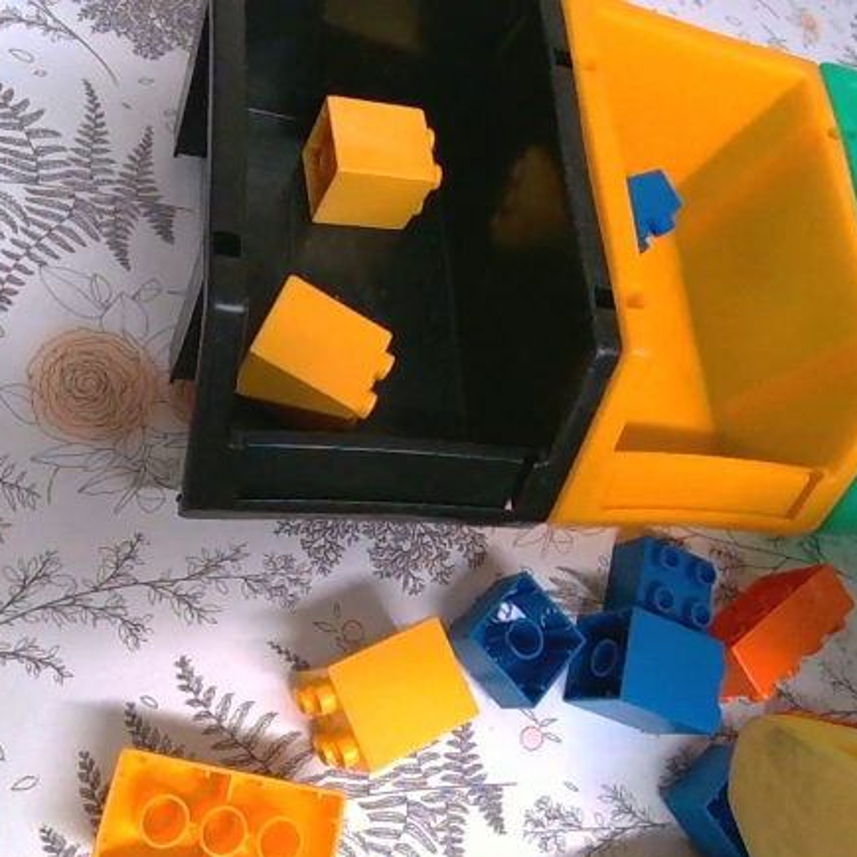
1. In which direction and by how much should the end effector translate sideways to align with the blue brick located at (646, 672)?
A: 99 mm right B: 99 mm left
A
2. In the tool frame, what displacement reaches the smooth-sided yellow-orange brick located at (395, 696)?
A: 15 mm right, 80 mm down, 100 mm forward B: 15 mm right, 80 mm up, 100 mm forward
A
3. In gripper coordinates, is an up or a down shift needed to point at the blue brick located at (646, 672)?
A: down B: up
A
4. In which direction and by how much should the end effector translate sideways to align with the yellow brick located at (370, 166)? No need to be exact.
10 mm right.
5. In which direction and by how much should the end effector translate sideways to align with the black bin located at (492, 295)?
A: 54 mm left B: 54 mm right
B
